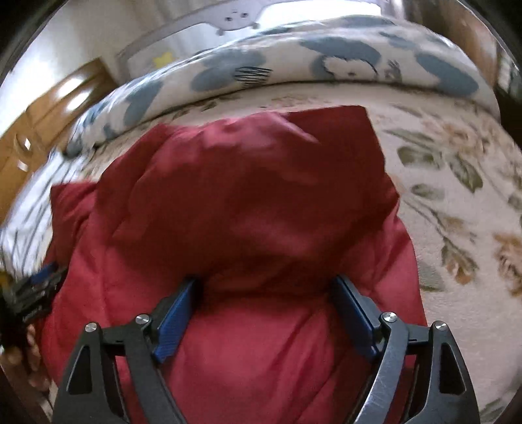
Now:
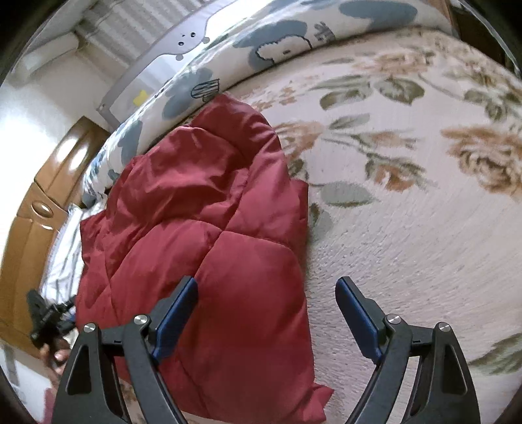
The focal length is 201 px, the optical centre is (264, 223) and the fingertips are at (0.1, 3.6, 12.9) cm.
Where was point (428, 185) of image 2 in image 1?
[480, 283]
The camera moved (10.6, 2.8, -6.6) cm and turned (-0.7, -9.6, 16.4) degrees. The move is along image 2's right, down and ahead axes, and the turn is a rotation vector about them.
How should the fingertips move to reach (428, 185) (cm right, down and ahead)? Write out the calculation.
Same point in image 1: (480, 283)
Lens distortion: too large to triangulate
Estimated depth ≈ 13.6 cm
Right of the camera ≈ 15.0 cm
Down from the camera ≈ -3.5 cm
From the fingertips = (right, down, depth) − fingertips = (15.0, -3.5, 13.6) − (0.1, 3.6, 12.9) = (14.9, -7.1, 0.7) cm
Is that point where the fingertips would close? no
